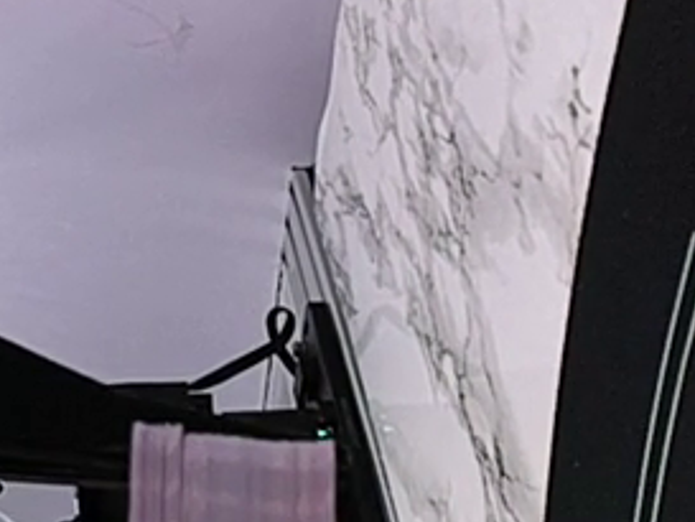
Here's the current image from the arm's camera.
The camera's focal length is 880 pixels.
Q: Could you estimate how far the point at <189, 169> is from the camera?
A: 60.3cm
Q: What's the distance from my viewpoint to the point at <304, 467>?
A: 7.4cm
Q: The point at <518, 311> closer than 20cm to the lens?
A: Nope
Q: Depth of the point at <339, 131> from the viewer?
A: 47.5cm
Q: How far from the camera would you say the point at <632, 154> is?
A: 19.6cm
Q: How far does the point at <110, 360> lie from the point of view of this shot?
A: 73.2cm
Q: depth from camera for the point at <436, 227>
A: 33.0cm
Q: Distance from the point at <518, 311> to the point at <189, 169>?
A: 38.5cm
